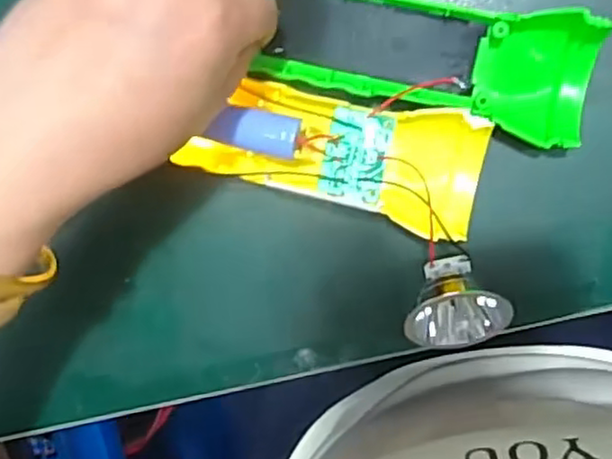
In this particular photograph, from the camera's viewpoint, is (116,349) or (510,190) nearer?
(510,190)

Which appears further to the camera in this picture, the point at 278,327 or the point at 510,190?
the point at 278,327

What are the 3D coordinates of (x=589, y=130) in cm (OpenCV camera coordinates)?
(12.3, -4.3, 28.4)

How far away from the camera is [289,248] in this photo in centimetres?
31.0

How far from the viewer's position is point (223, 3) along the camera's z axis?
0.691 feet

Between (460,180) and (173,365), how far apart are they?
16.3cm

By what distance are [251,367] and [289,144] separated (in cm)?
11.4

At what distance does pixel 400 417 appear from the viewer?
0.352 m

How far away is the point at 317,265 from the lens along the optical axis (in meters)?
0.308

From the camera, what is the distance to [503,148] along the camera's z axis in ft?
0.937

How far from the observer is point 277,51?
0.294 m

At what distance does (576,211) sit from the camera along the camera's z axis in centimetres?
28.8

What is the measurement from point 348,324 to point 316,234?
0.144 feet

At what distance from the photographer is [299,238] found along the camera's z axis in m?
0.308

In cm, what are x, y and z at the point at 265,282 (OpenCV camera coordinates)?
(-1.9, 2.4, 31.5)

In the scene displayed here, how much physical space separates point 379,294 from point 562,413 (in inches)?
3.79

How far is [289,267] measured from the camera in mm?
311

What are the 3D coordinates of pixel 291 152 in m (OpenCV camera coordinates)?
(-0.006, -0.031, 0.271)

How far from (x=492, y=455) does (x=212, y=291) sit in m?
0.147

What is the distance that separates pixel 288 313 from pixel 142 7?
0.160 meters
